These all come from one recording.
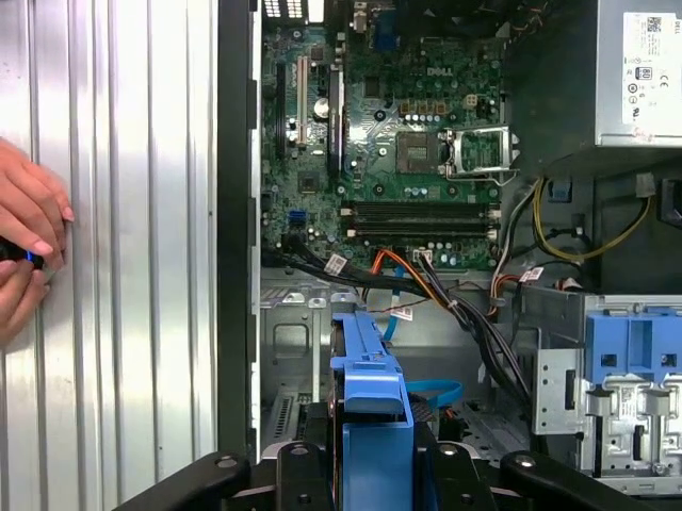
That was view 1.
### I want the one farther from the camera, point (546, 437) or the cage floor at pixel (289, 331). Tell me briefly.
The cage floor at pixel (289, 331) sits farther back.

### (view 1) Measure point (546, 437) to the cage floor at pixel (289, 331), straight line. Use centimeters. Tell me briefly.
The distance is about 25.1 cm.

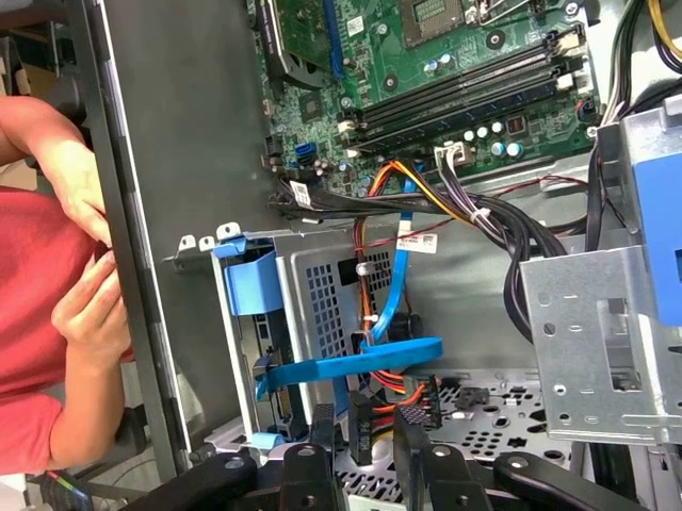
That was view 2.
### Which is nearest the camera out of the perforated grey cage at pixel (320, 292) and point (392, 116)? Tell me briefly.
The perforated grey cage at pixel (320, 292), I think.

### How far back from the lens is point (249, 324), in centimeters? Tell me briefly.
About 22.3 cm from the camera.

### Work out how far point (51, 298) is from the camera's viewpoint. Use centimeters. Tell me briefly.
Depth: 66.8 cm.

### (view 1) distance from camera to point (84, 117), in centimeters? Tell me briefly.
Depth: 43.4 cm.

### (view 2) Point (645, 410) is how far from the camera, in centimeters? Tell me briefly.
That's 12.6 cm.

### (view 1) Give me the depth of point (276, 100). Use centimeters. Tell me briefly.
42.0 cm.

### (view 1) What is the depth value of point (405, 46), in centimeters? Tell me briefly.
The depth is 42.7 cm.

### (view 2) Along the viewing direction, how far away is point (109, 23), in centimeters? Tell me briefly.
Depth: 23.9 cm.

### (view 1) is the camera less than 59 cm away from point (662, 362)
Yes.

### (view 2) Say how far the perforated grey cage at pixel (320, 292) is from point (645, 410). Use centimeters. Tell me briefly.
Around 15.7 cm.

